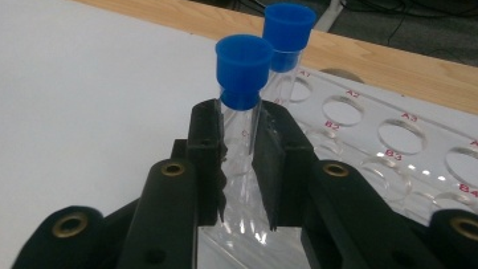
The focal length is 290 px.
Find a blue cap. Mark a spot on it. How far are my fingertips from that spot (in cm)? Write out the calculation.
Where the fingertips would meet: at (231, 126), depth ≈ 11.2 cm
Blue cap: at (245, 52), depth ≈ 6.7 cm
Ahead = object depth - fingertip depth = 6.7 - 11.2 = -4.5 cm
Right of the fingertips ≈ 0.0 cm
Down from the fingertips ≈ -2.0 cm
Straight-line distance = √(ahead² + right² + down²) = √((-4.5)² + 0.0² + (-2.0)²) = 4.9 cm
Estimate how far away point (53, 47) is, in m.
0.30
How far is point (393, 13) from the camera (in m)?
1.48
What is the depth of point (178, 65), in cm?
26.8
